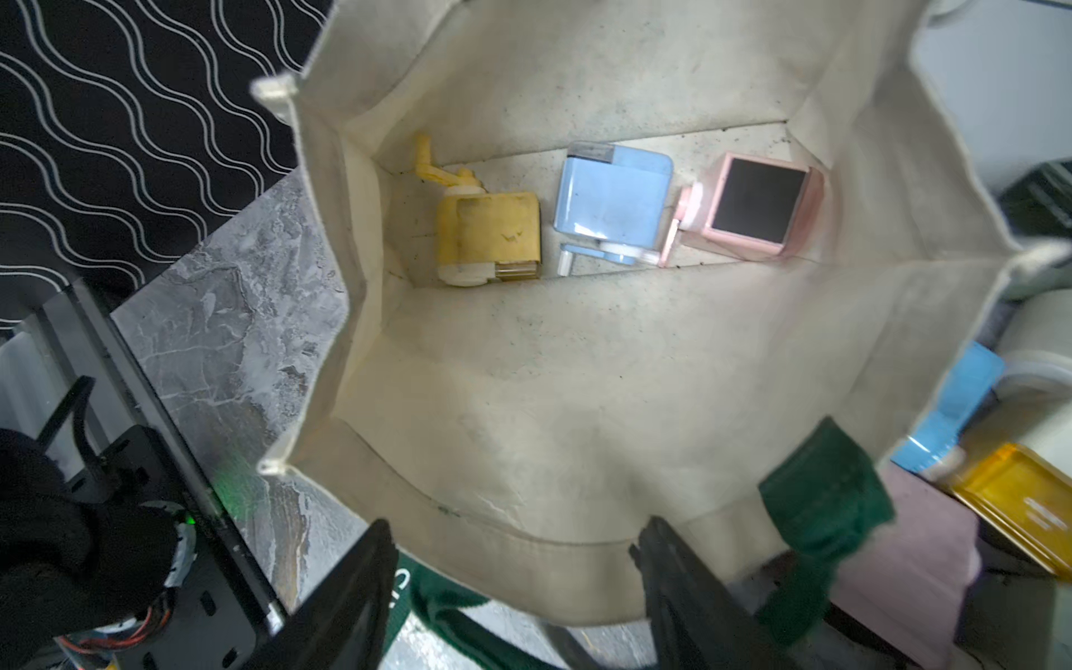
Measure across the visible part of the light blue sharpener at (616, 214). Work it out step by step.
True span ≈ 7.2 cm
Edges: (557, 204), (658, 222)
Span in pixels = sqrt((658 - 557)^2 + (222 - 204)^2) = 103 px
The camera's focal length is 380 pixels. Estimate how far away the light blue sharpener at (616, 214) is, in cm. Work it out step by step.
Depth = focal length * true span / span in pixels = 380 * 7.2 / 103 = 26.6 cm
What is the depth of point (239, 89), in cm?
39.9
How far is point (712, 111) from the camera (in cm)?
26.1
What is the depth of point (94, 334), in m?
0.347
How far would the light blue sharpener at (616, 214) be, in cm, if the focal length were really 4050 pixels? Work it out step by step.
Depth = focal length * true span / span in pixels = 4050 * 7.2 / 103 = 283.1 cm
